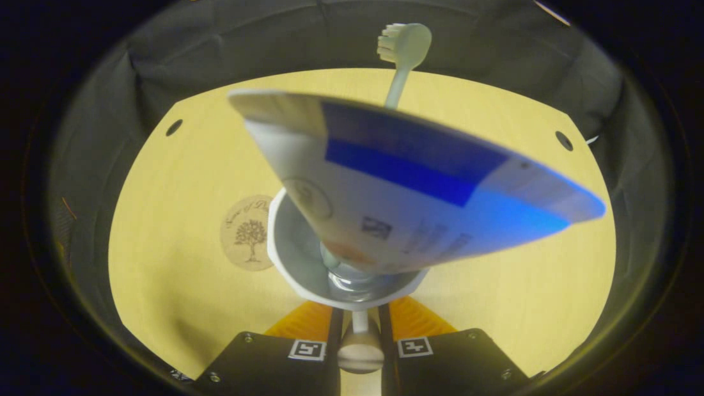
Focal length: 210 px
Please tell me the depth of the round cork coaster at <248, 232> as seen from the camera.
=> 19.6 centimeters.
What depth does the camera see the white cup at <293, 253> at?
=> 9.6 centimeters.
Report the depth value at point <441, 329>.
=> 7.7 centimeters.
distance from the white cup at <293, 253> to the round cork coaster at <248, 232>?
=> 12.9 centimeters.
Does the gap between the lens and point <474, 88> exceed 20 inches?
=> Nope.
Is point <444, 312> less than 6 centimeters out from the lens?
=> Nope.
